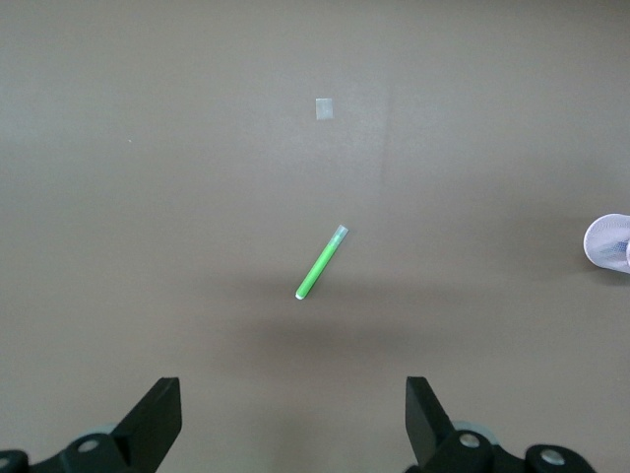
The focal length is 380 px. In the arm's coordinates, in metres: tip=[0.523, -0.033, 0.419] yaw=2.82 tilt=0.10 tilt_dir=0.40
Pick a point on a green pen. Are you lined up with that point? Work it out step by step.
Green pen: at (342, 231)
Spot straight below the gripper: (332, 239)
Gap right in the picture ≈ 0.015 m
Gap up in the picture ≈ 0.012 m
Picture right, in the arm's axes = (cos(yaw), sin(yaw)) = (cos(2.82), sin(2.82)) = (-0.949, 0.316)
Picture up, in the arm's axes = (-sin(yaw), cos(yaw)) = (-0.316, -0.949)
Move = gap right · picture right + gap up · picture up = 0.015 · (-0.949, 0.316) + 0.012 · (-0.316, -0.949) = (-0.018, -0.007) m
Goal = tip + move = (0.523, -0.033) + (-0.018, -0.007) = (0.505, -0.040) m
Distance to move = √((-0.018)² + (-0.007)²) = 0.019 m
Lined up (within 0.02 m)? 0.019 < 0.02, so yes
